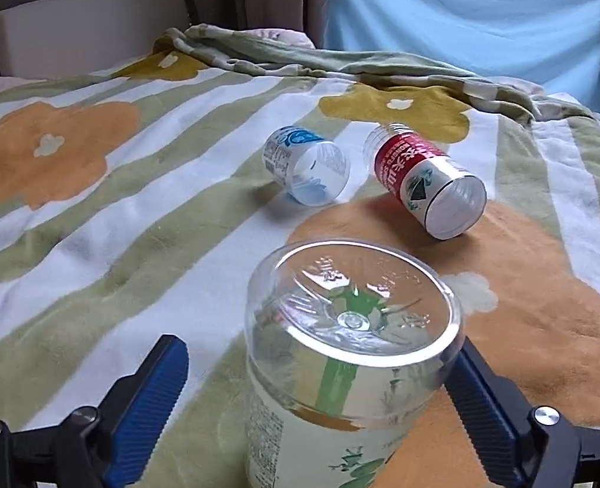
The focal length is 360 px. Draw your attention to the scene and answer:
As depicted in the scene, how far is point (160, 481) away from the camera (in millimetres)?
130

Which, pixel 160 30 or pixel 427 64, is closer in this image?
pixel 427 64

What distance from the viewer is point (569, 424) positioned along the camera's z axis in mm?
60

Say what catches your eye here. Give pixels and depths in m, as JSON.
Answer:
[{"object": "flowered blanket", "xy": [76, 231], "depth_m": 0.295}, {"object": "green label", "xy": [340, 389], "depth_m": 0.081}]

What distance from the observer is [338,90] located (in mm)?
595

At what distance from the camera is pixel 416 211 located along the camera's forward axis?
0.909ft

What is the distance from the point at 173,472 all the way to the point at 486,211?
32.5 cm

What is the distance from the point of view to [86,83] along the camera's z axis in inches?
23.41

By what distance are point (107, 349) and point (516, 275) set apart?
0.934 ft

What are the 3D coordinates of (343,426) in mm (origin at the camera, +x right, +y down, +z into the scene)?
(11, 47, 84)

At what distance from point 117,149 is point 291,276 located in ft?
1.463

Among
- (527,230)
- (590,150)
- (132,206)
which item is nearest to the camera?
(527,230)

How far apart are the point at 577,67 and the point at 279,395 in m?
1.204

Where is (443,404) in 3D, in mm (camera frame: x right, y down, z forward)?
(74, 84, 164)

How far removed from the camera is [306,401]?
3.31 inches

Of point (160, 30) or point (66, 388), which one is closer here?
point (66, 388)

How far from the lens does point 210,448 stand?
149 mm

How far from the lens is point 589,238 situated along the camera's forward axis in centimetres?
26.6
